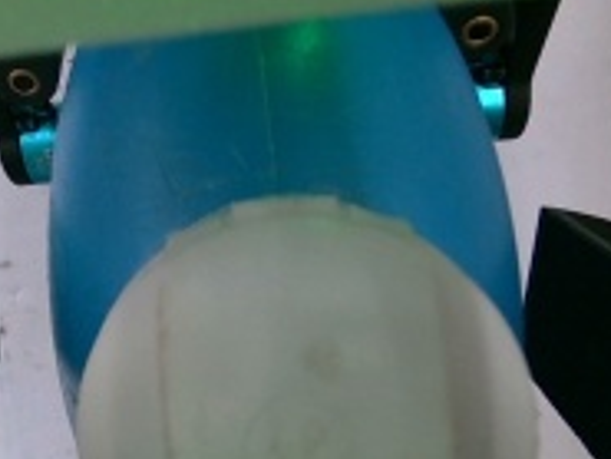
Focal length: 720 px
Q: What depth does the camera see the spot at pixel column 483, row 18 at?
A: The camera is separated from the spot at pixel column 483, row 18 by 0.133 m.
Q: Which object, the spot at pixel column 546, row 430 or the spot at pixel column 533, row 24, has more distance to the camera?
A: Ranking the spot at pixel column 546, row 430 and the spot at pixel column 533, row 24 by depth, the farther comes out as the spot at pixel column 546, row 430.
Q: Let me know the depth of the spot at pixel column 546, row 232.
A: The spot at pixel column 546, row 232 is at a depth of 0.133 m.
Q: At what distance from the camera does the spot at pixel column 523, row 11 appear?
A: From the viewpoint of this photo, the spot at pixel column 523, row 11 is 0.134 m away.
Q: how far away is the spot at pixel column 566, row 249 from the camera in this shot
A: The camera is separated from the spot at pixel column 566, row 249 by 0.127 m.
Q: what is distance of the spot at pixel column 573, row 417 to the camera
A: Along the camera's viewing axis, the spot at pixel column 573, row 417 is 0.125 m out.
